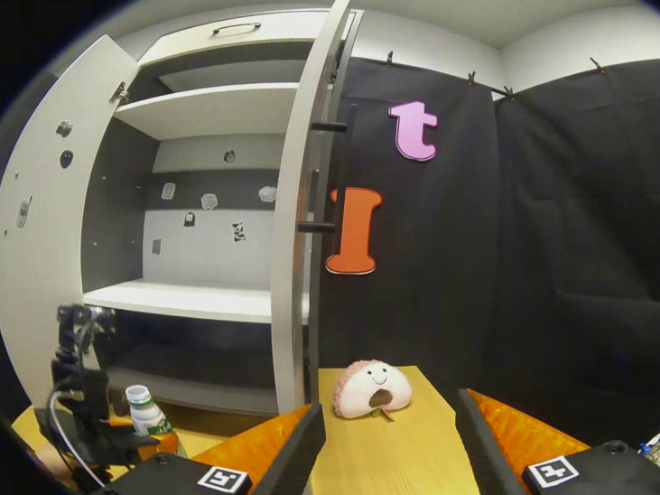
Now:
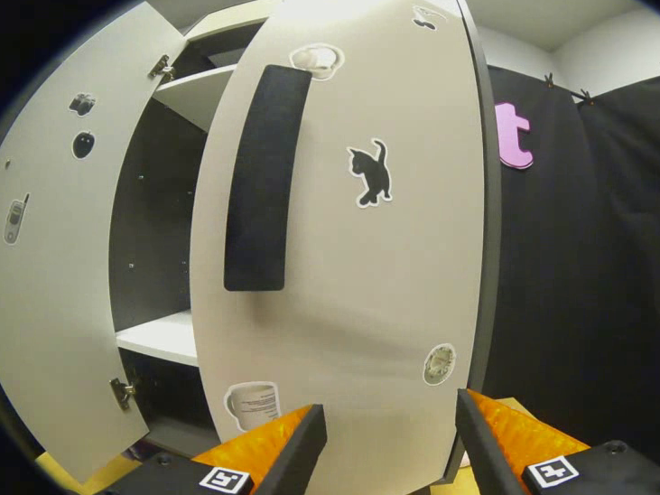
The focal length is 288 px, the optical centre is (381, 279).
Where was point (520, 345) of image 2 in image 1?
[413, 316]
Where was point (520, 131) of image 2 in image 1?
[426, 127]
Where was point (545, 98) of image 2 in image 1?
[462, 95]
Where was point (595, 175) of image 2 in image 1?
[501, 166]
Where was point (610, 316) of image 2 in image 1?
[507, 294]
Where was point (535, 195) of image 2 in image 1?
[433, 185]
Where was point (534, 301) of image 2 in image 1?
[425, 277]
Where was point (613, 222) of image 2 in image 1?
[513, 209]
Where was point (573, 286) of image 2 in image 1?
[467, 266]
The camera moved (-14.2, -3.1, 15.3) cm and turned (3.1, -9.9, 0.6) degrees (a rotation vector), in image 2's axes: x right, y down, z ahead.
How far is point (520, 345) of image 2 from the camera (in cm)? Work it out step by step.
Match in image 1: (413, 316)
Lens distortion: too large to triangulate
Depth by eye ≈ 78.1 cm
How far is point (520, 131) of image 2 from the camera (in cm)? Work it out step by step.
Match in image 1: (426, 127)
Lens distortion: too large to triangulate
Depth by eye ≈ 76.6 cm
